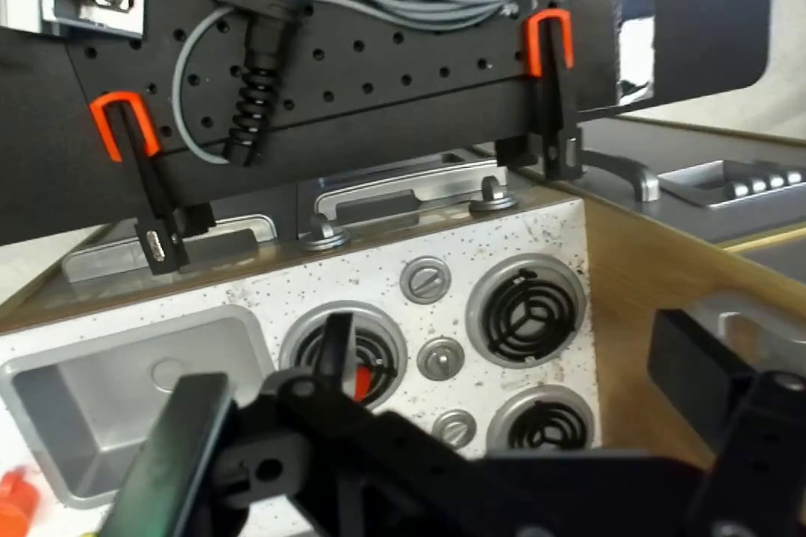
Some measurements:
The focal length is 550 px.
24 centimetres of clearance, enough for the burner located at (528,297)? Yes.
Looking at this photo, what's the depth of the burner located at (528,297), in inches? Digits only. 21.8
